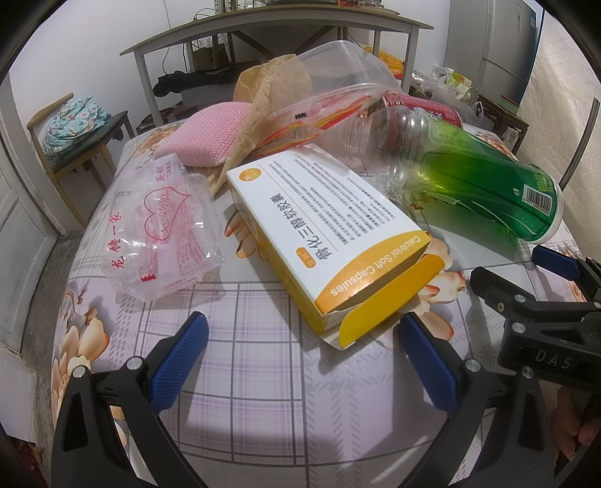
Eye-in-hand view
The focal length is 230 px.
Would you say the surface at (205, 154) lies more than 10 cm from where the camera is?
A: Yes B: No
A
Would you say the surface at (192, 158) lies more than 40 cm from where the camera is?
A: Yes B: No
B
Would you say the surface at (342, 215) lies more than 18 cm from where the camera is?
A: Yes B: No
B
